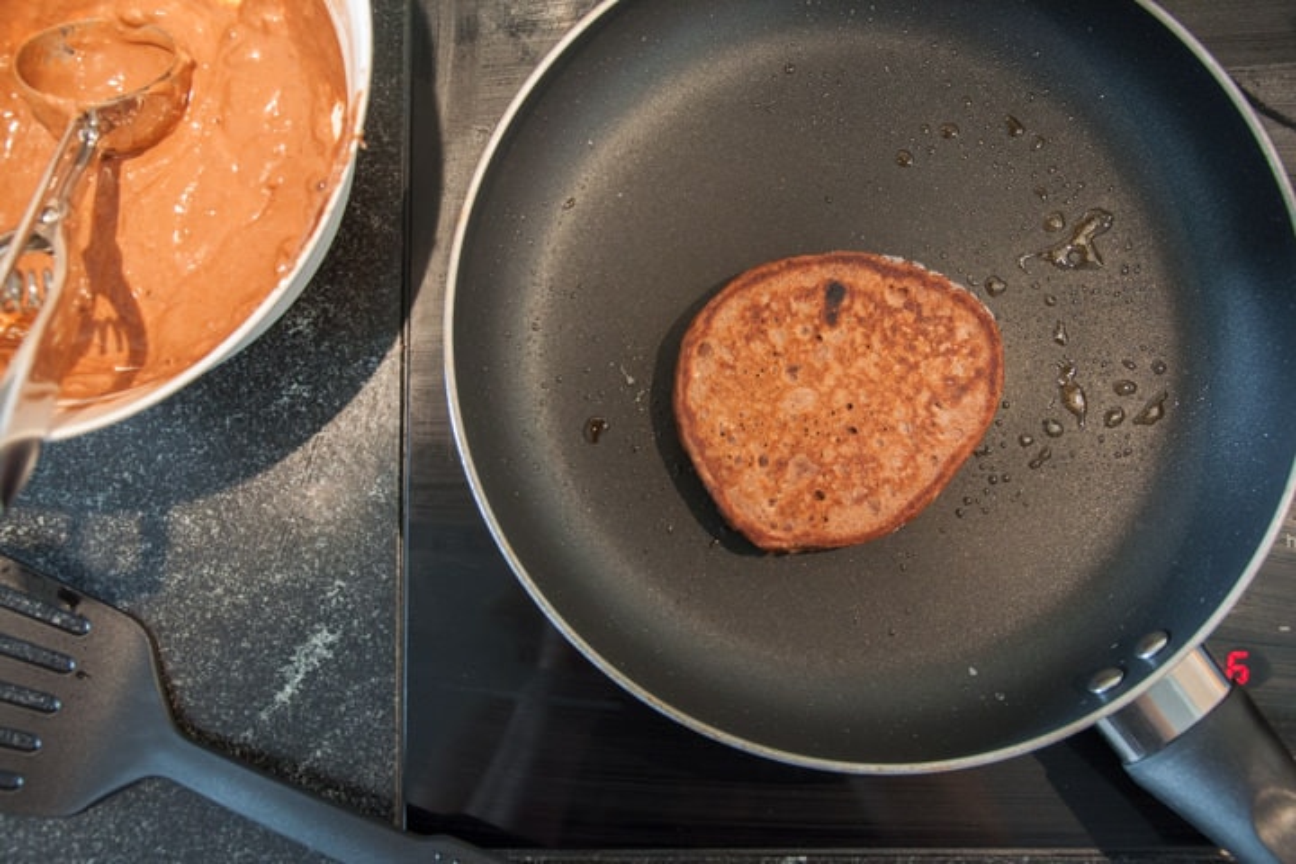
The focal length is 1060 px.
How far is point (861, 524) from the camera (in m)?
0.324
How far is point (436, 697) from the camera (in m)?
0.330
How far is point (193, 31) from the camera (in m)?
0.306
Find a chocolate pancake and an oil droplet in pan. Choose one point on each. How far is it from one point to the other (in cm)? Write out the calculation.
Chocolate pancake: at (834, 396), depth ~ 32.9 cm
Oil droplet in pan: at (1077, 243), depth ~ 33.9 cm
Offset in the image plane ~ 9.4 cm
Depth offset = 33.9 - 32.9 = 1.0 cm
Straight-line distance = sqrt(offset in the image plane**2 + depth offset**2) = sqrt(9.4**2 + 1.0**2) = 9.5 cm
